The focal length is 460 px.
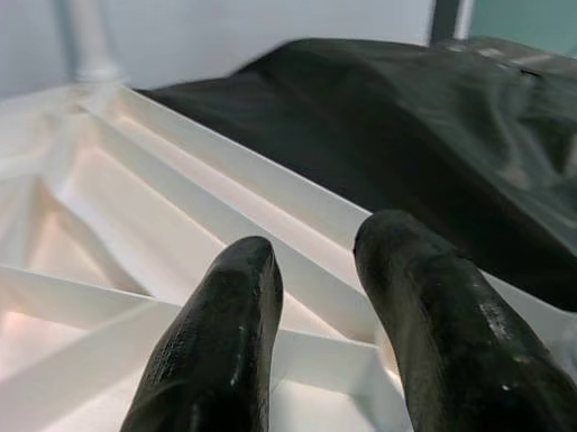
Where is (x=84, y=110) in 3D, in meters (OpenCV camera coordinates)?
(-0.161, -0.084, 0.355)

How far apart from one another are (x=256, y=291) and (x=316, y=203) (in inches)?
7.03

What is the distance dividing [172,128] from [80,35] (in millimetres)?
149

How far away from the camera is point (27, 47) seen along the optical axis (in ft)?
1.508

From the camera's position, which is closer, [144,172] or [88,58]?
[144,172]

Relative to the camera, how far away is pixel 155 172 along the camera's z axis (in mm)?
290

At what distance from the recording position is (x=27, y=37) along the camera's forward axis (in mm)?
455

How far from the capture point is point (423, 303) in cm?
7.1

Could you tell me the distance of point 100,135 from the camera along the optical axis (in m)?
0.330

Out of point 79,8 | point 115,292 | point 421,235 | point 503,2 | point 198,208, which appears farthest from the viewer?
point 503,2

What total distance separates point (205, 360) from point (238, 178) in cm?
22.3

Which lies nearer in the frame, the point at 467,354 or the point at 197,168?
the point at 467,354

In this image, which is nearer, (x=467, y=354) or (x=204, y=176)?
(x=467, y=354)

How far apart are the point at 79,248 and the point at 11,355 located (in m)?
0.069

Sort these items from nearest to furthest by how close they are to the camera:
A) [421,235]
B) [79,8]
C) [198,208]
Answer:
1. [421,235]
2. [198,208]
3. [79,8]

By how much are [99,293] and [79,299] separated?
10 millimetres

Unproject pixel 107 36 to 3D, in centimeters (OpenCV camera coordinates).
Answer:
(-16.3, -16.2, 40.0)

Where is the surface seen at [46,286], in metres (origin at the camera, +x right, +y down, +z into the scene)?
(-0.108, 0.032, 0.204)

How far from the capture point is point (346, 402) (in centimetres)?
17.2

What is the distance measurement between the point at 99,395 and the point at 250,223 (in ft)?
0.360

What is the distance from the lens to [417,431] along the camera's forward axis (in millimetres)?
73

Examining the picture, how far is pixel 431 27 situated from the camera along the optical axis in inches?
30.95

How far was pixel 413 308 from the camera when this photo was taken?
7.4 cm
